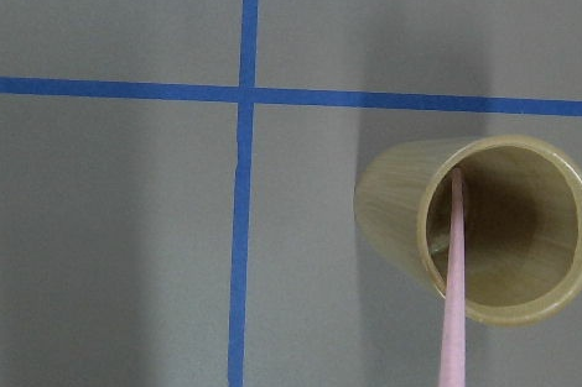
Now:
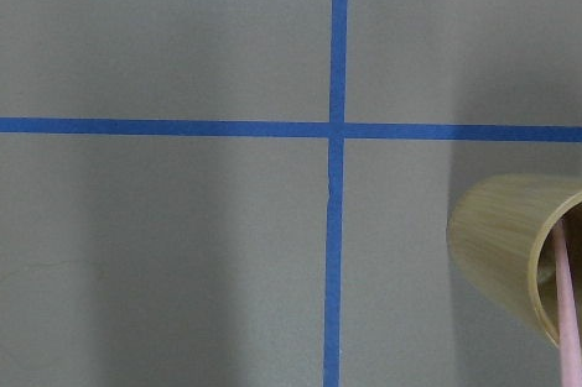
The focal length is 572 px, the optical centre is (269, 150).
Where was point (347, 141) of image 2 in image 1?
[257, 106]
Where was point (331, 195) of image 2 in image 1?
[239, 161]
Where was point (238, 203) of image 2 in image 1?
[143, 167]
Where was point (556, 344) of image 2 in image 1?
[443, 295]
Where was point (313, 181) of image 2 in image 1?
[222, 146]
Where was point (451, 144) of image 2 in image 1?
[360, 111]
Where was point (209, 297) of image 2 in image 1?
[111, 265]
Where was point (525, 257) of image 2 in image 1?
[415, 210]
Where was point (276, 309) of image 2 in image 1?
[181, 277]
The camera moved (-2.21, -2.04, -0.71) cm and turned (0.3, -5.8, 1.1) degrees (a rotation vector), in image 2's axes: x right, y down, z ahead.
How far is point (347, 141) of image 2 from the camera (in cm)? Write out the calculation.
In image 1: (257, 106)
Lens distortion: small
Without the rotation = (257, 106) rotated by (-0.3, 5.8, -1.1) degrees = (314, 109)
Shift in x = 314 − 347 = -33 px
Pixels from centre = 314 − 269 = 45 px
Depth = (focal length × move right − pixels from centre × move ahead) ÷ shift = (572 × (-2.21) − 45 × (-0.71)) ÷ (-33) = (-1264.12 − (-31.95)) ÷ (-33) = -1232.17 ÷ (-33) = 37.3 cm
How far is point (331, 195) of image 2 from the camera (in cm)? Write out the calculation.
In image 1: (239, 161)
Lens distortion: small
Without the rotation = (239, 161) rotated by (-0.3, 5.8, -1.1) degrees = (297, 164)
Shift in x = 297 − 331 = -34 px
Pixels from centre = 297 − 269 = 28 px
Depth = (focal length × move right − pixels from centre × move ahead) ÷ shift = (572 × (-2.21) − 28 × (-0.71)) ÷ (-34) = (-1264.12 − (-19.88)) ÷ (-34) = -1244.24 ÷ (-34) = 36.6 cm
